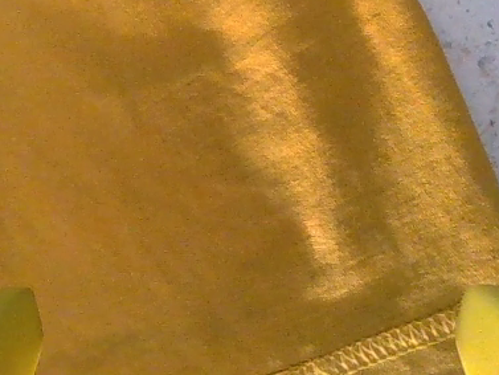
the cloth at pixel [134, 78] distance along gripper axis - 7 centimeters
the cloth lateral position vs fingertips - left 3 centimeters
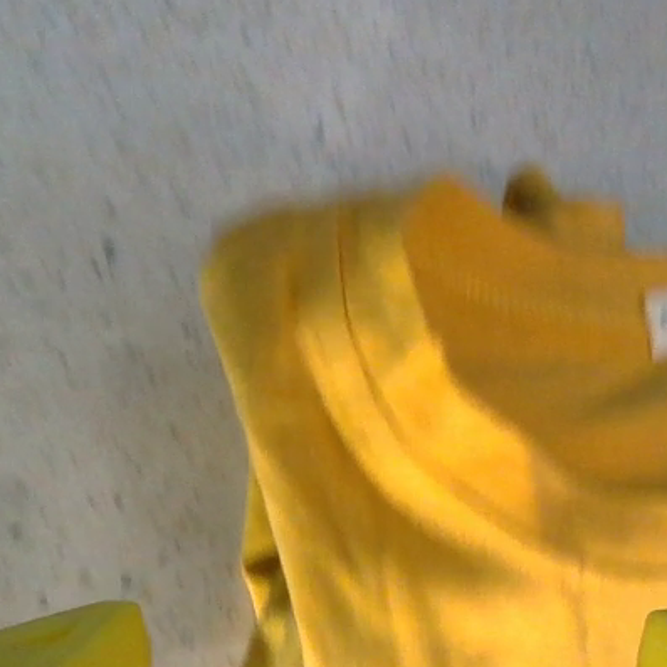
the t-shirt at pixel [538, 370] distance along gripper axis - 7 centimeters
the t-shirt lateral position vs fingertips - right 3 centimeters
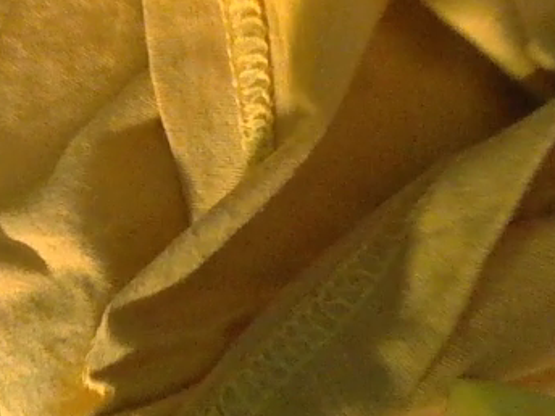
the fabric at pixel [270, 115] distance along gripper axis - 3 centimeters
